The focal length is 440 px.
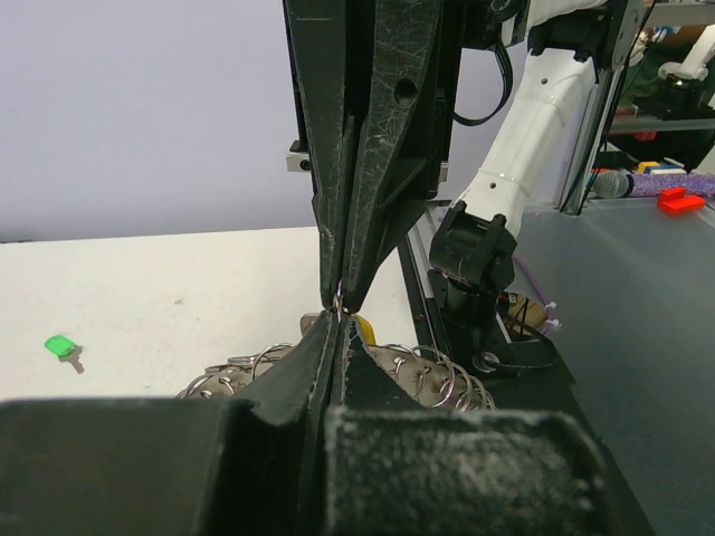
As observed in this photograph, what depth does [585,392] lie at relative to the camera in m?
0.468

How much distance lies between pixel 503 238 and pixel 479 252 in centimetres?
3.0

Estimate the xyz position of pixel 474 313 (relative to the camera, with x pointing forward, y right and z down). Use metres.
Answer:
(0.523, 0.142, 0.048)

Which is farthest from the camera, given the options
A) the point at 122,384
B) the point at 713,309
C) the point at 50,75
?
the point at 50,75

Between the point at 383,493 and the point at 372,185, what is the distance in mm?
137

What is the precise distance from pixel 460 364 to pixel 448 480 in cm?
48.2

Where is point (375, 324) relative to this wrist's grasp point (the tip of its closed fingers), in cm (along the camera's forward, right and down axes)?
(41.1, 3.1, 4.8)

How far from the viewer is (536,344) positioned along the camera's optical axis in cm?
52.1

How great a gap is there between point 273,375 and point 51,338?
58.9 centimetres

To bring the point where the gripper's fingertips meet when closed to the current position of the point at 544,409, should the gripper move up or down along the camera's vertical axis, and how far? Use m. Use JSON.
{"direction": "down", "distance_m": 0.123}

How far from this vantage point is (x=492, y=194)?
0.456 metres

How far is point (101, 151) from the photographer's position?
708 mm

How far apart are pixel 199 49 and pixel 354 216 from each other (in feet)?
1.974

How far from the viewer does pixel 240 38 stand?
2.042 ft

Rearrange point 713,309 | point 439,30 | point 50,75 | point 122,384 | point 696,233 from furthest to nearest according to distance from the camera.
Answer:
1. point 696,233
2. point 50,75
3. point 713,309
4. point 122,384
5. point 439,30

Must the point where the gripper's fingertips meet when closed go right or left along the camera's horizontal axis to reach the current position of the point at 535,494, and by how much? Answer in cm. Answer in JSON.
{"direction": "right", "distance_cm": 1.7}

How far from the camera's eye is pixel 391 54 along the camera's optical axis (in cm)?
15.3

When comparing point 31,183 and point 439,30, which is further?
point 31,183

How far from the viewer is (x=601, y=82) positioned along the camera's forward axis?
65.1cm

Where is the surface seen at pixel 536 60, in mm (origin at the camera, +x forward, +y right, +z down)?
(453, 189, -221)

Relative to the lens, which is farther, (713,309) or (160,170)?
(160,170)

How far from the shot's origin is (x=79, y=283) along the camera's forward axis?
648 mm

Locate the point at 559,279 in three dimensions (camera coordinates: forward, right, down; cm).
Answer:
(62.3, 29.0, 1.0)

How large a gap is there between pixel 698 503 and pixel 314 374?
0.450 m

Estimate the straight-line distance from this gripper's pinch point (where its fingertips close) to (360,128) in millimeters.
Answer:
73

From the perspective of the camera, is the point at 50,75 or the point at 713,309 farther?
the point at 50,75

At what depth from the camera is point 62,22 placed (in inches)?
23.63
